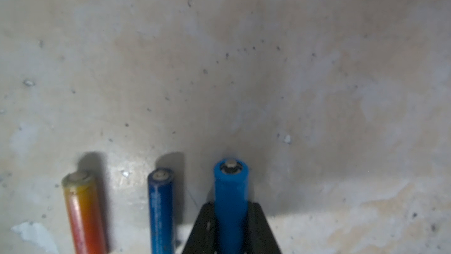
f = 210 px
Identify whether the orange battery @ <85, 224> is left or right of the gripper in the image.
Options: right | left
left

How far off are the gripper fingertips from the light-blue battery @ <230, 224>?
1.6 cm

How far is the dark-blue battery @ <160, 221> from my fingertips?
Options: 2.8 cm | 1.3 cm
2.8 cm

